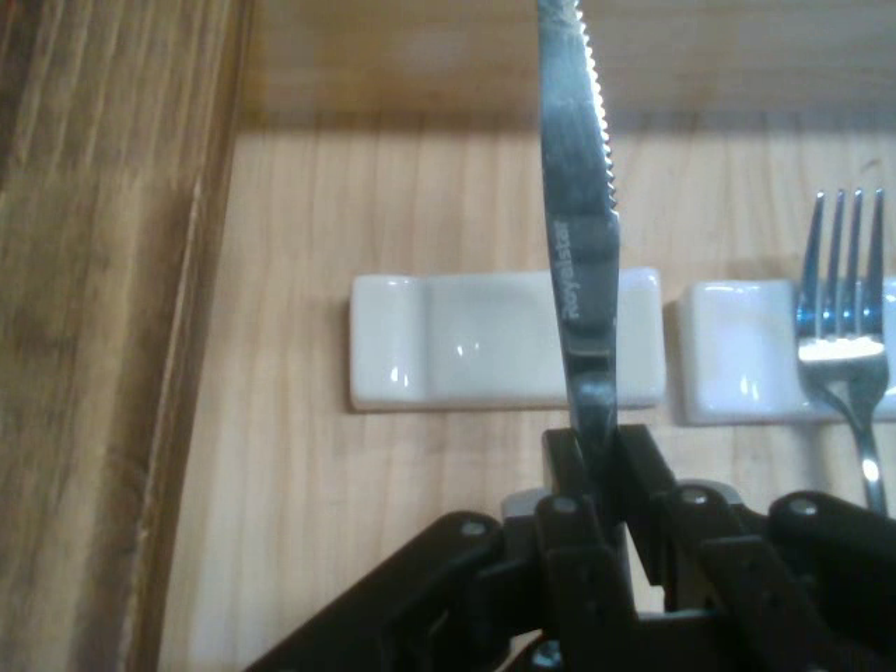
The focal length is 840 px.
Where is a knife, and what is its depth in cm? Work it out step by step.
Pixel: (580, 251)
Edges: (547, 239), (619, 232)
Size in pixels = √((619 - 547)² + (239 - 232)²) = 72 px
Actual size ≈ 1.4 cm
Depth = focal length · actual size / size in pixels = 840 · 1.4 / 72 = 16.3 cm
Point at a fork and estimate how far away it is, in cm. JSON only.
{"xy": [839, 310], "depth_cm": 26.3}
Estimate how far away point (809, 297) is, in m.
0.263
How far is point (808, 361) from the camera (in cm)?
26.3
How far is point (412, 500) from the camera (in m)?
0.278
